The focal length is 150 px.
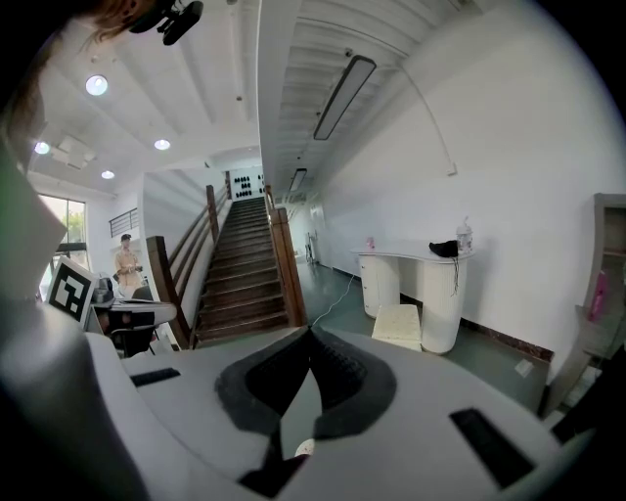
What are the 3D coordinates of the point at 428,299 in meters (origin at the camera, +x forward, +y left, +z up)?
(0.821, -0.779, -0.331)

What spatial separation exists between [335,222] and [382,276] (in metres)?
1.92

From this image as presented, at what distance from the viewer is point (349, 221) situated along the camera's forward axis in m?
2.49

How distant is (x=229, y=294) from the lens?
1.80 metres

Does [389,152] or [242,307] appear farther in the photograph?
[242,307]

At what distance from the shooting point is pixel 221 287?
1904 mm

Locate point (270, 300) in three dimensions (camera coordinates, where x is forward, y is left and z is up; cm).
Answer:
(175.6, 53.6, -62.5)

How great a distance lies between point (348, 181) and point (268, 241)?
182.5 cm

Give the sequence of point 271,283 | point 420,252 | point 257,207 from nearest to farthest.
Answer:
point 420,252
point 271,283
point 257,207

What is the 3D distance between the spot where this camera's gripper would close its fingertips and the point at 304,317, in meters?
1.54

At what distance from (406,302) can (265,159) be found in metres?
2.86

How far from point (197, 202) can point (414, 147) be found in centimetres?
338.8

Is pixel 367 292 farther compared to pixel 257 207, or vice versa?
pixel 257 207

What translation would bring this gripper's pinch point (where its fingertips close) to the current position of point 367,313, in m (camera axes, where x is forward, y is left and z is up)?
(1.390, -0.598, -0.634)

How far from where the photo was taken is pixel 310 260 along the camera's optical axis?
16.027 feet

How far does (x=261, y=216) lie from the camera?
363.3cm

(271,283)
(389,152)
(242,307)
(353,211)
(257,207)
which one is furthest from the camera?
(257,207)

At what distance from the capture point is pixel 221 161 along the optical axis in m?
4.61

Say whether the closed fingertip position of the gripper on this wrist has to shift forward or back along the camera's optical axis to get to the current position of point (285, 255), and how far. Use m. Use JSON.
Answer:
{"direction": "forward", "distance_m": 1.304}

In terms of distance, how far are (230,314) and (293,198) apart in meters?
4.05

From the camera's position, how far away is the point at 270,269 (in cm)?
217.6

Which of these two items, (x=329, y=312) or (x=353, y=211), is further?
(x=353, y=211)

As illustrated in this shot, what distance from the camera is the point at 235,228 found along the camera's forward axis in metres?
3.20

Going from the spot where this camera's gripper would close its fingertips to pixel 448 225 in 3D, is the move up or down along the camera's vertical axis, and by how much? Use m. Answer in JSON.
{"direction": "up", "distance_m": 0.266}

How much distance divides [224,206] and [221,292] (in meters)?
2.99

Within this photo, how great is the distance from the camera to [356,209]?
7.308 ft

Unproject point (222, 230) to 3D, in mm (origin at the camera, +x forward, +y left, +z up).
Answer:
(3126, 2125, 480)
